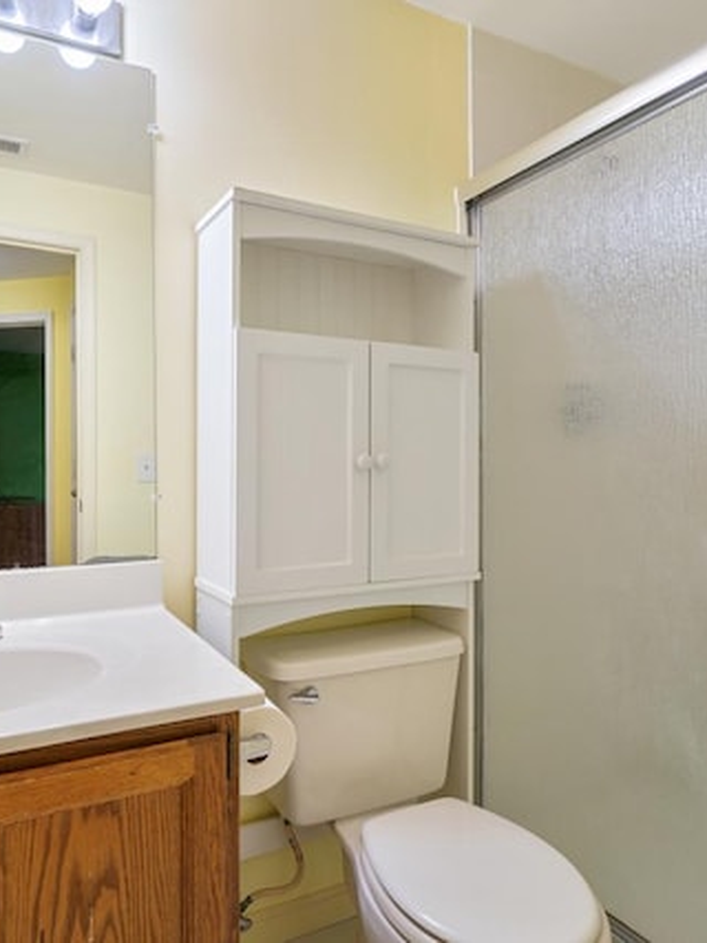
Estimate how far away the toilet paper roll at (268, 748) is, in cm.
92.6
